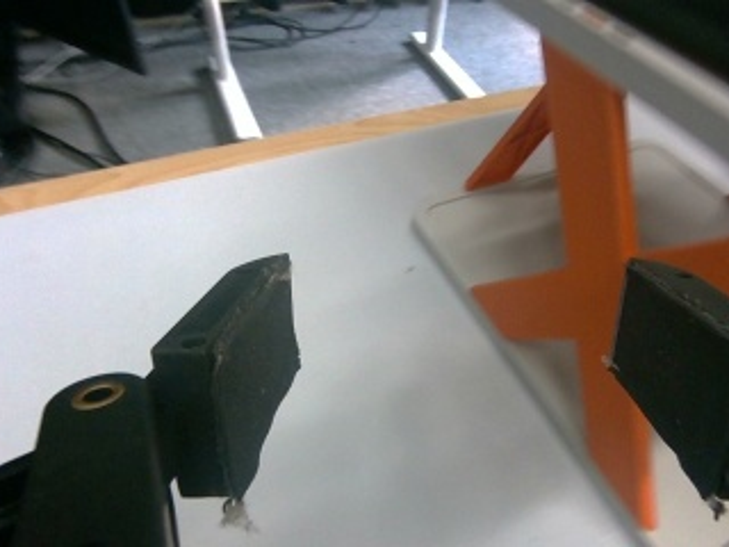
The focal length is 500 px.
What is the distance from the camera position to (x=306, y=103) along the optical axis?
62.72 inches

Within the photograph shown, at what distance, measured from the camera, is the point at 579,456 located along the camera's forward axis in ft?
0.749

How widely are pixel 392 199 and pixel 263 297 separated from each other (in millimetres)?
277

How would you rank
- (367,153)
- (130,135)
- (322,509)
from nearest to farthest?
(322,509), (367,153), (130,135)

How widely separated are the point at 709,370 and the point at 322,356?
217 mm

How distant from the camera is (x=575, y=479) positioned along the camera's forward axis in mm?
226

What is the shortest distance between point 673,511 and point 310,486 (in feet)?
0.543

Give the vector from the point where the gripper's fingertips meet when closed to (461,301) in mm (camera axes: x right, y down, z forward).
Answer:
(39, 10, 183)

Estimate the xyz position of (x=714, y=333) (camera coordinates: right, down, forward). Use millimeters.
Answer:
(52, 9, 68)

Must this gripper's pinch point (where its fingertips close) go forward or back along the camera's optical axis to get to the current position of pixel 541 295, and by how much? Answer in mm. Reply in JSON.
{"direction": "forward", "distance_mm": 109}

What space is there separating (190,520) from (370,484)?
7.8 centimetres

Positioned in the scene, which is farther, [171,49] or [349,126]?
[171,49]

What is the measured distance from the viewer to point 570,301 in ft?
0.665

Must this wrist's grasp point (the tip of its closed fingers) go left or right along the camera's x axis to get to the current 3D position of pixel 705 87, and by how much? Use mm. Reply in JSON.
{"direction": "right", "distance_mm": 70}

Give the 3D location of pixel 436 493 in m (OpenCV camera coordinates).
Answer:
(0.033, 0.101, 0.224)

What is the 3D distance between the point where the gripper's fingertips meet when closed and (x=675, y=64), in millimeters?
95

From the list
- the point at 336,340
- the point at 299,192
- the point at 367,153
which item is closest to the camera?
the point at 336,340

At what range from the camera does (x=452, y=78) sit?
1.660 m

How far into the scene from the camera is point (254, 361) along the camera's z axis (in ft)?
0.268

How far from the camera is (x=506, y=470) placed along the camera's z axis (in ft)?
0.754

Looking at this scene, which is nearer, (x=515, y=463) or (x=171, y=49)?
(x=515, y=463)

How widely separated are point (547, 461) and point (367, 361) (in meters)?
0.104

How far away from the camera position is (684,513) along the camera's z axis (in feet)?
0.692

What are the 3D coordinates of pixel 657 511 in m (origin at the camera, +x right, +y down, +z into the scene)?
(0.133, 0.108, 0.211)

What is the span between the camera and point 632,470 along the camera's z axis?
0.646ft

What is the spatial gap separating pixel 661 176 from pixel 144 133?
4.839 feet

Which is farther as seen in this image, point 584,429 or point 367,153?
point 367,153
